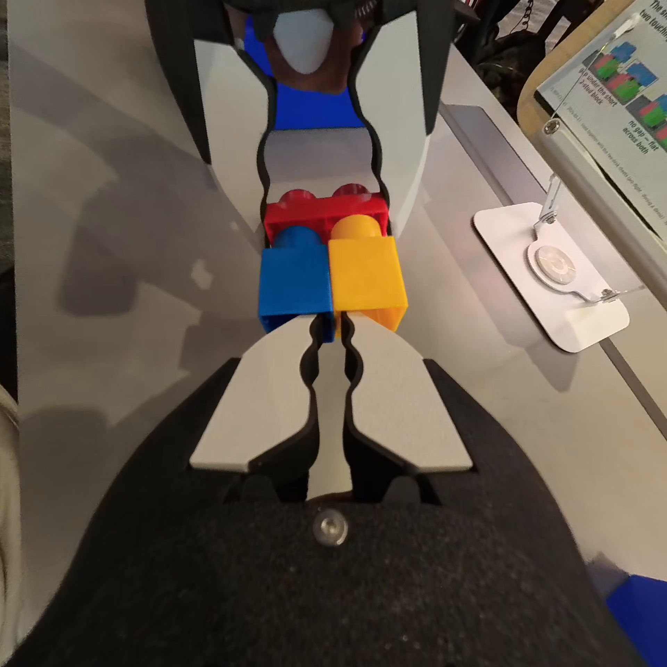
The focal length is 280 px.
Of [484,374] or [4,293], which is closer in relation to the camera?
[484,374]

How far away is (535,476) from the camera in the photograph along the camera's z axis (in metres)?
0.061

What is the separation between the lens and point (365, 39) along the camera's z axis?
0.109 m

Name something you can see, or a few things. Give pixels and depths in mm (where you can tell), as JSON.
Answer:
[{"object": "grey table", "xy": [514, 396], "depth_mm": 299}, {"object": "yellow single-stud block", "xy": [364, 276], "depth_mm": 123}, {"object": "blue single-stud block", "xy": [295, 281], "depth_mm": 123}, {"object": "clear holder", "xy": [613, 93]}]

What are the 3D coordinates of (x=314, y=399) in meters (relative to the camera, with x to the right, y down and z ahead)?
(-0.005, 0.019, 0.080)

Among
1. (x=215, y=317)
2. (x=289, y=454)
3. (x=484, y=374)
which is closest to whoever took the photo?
(x=289, y=454)

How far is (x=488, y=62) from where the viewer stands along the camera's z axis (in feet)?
6.729

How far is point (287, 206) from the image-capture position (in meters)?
0.149

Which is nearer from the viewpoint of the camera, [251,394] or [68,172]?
[251,394]

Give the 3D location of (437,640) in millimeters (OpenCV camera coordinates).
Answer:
(14, 42, 38)

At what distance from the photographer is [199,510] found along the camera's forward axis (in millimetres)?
55

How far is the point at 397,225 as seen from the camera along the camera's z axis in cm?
15.9

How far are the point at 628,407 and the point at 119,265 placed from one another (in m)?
0.566

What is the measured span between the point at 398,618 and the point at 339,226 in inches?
5.42

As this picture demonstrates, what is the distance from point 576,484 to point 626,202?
0.267 meters

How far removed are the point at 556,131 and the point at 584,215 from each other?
0.309 m

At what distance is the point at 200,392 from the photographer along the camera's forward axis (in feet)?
0.266

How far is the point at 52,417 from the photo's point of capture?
7.67 inches
